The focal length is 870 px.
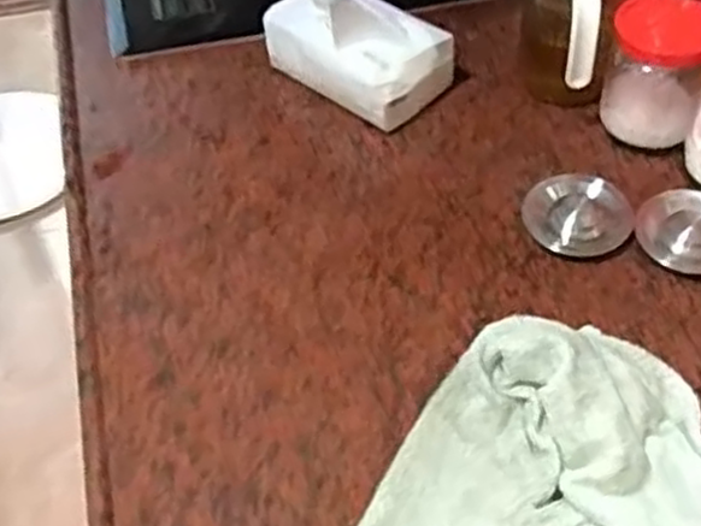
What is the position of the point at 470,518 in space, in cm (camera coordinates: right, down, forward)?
(6.9, 14.7, 49.3)

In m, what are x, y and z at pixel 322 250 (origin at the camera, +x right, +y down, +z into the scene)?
(-0.019, -0.009, 0.669)

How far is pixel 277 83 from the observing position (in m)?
0.81

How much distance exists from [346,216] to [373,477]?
229 mm

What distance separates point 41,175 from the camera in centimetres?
181.7

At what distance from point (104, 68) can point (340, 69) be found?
22.6 cm

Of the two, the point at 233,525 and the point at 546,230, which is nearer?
the point at 233,525

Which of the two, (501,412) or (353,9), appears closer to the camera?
(501,412)

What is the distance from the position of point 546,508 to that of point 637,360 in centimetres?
12.6

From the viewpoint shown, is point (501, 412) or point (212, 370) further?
point (212, 370)

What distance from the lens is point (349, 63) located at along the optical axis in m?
0.74

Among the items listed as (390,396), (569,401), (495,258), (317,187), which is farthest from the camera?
(317,187)

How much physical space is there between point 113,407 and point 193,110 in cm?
30.1

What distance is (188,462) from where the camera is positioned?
0.56m

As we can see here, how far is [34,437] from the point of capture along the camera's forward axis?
159.8cm

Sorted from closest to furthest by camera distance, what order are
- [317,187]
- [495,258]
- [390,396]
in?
1. [390,396]
2. [495,258]
3. [317,187]

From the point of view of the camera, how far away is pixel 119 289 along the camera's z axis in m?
0.67

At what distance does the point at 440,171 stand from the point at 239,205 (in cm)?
16.4

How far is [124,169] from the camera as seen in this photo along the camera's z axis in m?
0.75

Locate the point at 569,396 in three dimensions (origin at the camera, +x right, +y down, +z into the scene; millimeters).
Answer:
(131, 80, 506)

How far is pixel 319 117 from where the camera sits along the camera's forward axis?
776 mm

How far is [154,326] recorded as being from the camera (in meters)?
0.63

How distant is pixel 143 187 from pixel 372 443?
306 mm
